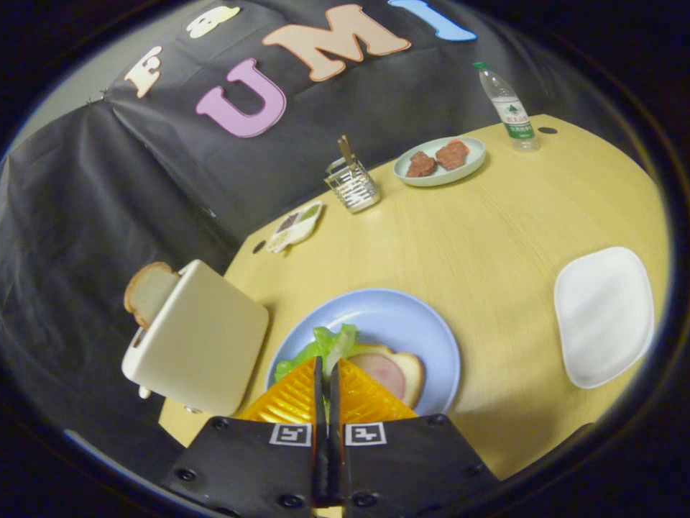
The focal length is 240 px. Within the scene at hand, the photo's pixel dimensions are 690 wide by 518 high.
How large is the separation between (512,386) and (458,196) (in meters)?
0.331

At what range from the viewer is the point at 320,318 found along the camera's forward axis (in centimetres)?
28.3

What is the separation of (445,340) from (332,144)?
75.3 centimetres

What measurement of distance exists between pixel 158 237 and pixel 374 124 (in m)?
0.839

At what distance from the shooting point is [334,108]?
23.94 inches

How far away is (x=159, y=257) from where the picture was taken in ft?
1.993

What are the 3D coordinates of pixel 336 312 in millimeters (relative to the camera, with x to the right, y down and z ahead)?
(-10, 75, 281)

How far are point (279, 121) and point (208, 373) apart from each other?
0.815 meters

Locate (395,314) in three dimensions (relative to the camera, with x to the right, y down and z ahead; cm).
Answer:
(5.4, 6.6, 23.7)

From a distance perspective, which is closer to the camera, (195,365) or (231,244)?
(195,365)

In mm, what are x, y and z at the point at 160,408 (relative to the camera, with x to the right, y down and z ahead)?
(-539, 503, 384)

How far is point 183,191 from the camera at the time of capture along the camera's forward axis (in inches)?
29.80

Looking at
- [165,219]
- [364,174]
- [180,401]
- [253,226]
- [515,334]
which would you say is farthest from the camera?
[253,226]

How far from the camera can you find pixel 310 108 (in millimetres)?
611

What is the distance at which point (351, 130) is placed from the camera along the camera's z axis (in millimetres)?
663

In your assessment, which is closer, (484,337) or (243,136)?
(484,337)

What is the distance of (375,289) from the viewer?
0.840 feet

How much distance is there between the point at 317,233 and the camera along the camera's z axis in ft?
1.730

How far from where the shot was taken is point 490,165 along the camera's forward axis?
0.360m

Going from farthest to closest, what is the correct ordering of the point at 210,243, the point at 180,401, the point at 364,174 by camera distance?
the point at 210,243, the point at 364,174, the point at 180,401

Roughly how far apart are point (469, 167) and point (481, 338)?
1.072 feet

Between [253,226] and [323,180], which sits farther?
[253,226]

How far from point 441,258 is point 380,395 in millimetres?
226
